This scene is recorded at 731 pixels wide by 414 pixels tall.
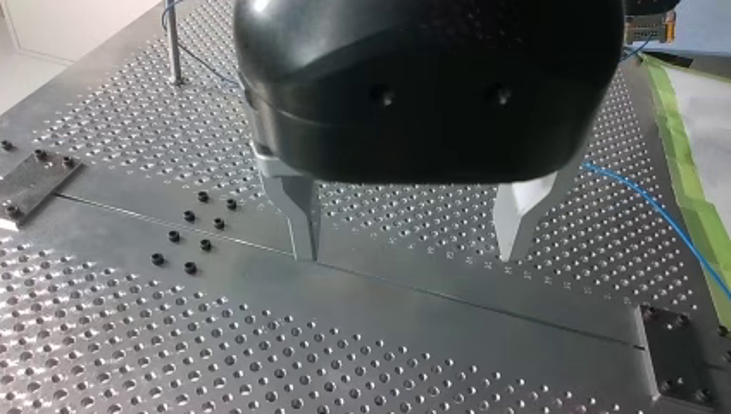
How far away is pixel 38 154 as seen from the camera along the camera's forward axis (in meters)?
0.532

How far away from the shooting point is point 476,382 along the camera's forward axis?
16.88 inches

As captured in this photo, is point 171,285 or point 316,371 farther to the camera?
point 171,285

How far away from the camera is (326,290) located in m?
0.473

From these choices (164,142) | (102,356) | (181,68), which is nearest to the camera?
(102,356)

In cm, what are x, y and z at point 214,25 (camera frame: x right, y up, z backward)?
(-24.2, 30.6, -81.1)

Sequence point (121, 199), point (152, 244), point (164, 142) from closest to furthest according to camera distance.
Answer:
point (152, 244) < point (121, 199) < point (164, 142)

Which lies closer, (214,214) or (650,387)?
(650,387)

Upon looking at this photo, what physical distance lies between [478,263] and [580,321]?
10.8 centimetres

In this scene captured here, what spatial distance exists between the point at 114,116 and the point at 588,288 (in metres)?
0.553

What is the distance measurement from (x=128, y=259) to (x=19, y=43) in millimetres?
1836

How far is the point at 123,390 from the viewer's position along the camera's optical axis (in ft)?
1.244

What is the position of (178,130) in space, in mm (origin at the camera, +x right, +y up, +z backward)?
(-224, 108, -609)

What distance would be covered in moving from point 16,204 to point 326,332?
31.0cm

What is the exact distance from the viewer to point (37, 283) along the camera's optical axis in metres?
0.431

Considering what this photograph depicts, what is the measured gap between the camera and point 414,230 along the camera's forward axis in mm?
547

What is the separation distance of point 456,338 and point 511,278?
3.99 inches

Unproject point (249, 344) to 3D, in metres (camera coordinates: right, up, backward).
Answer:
(-0.098, -0.097, -0.421)

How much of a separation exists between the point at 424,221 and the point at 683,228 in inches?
12.44

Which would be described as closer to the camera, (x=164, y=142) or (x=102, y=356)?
(x=102, y=356)

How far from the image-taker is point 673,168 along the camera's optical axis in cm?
71.4

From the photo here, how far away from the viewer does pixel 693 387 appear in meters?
0.453

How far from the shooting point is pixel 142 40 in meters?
0.742
